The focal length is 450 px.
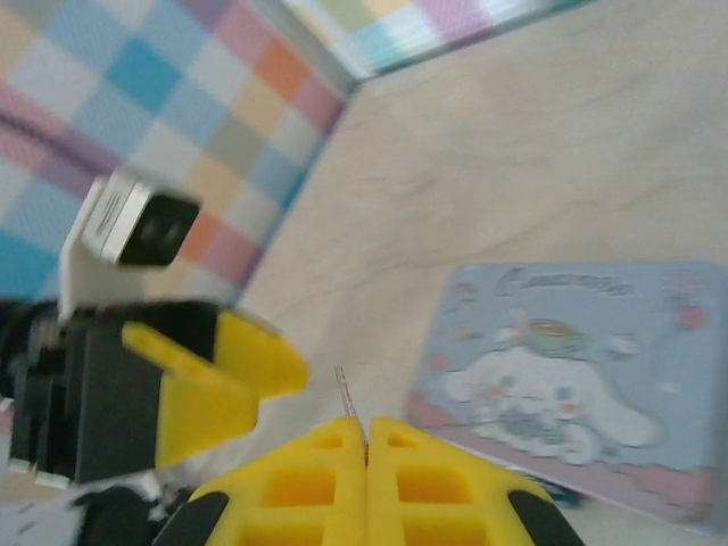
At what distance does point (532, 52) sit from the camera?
1.745ft

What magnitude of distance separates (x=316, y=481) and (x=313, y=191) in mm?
720

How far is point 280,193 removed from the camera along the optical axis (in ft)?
2.828

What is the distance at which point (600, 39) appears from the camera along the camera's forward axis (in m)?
0.464

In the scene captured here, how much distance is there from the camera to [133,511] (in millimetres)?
448

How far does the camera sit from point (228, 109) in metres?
0.781

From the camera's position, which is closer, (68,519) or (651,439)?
(651,439)

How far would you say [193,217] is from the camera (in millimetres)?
233

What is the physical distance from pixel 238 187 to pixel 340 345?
0.426 meters

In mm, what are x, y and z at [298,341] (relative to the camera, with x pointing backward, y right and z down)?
(-581, -78, 87)

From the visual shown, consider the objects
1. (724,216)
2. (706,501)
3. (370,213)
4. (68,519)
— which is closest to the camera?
(706,501)

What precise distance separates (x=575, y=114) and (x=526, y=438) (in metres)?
0.337

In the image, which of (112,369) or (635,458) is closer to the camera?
(112,369)

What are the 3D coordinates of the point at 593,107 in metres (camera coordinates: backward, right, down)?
(-0.427, 0.226, -0.161)

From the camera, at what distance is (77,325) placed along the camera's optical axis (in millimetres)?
184

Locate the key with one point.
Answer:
(345,398)

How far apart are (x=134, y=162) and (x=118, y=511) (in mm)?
502

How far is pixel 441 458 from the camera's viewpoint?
2.86 inches
